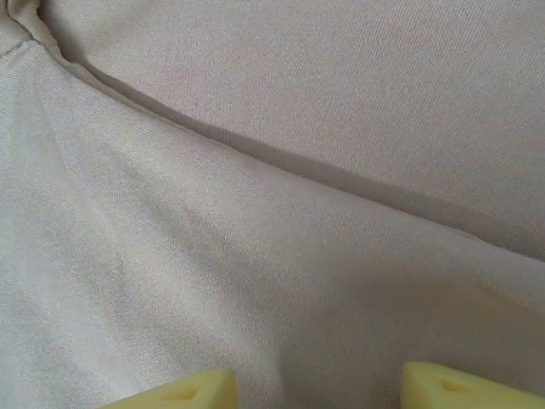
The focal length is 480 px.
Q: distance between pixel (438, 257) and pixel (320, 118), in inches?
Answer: Around 1.5 inches.
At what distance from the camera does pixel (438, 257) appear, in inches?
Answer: Around 3.7 inches.
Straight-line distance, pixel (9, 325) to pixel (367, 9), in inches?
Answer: Around 5.1 inches.
